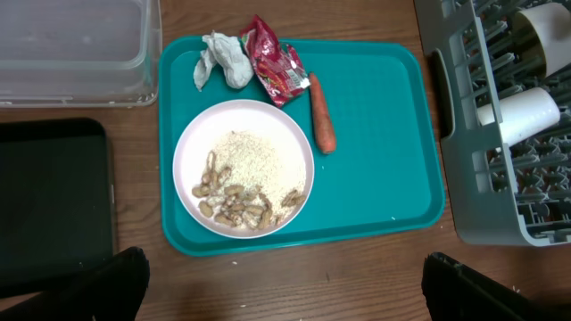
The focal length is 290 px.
Which side should the gripper move toward to decrease its distance from the red wrapper? left
Suppose the gripper extends 18 inches forward. Do the fingertips end up beyond the point level with the white bowl at pixel [241, 115]? yep
Looking at the picture, are the fingertips to the right or to the left of the white bowl at pixel [241, 115]? right
To get the red wrapper to the white bowl at pixel [241, 115], which way does it have to go in the frame: down or up? down
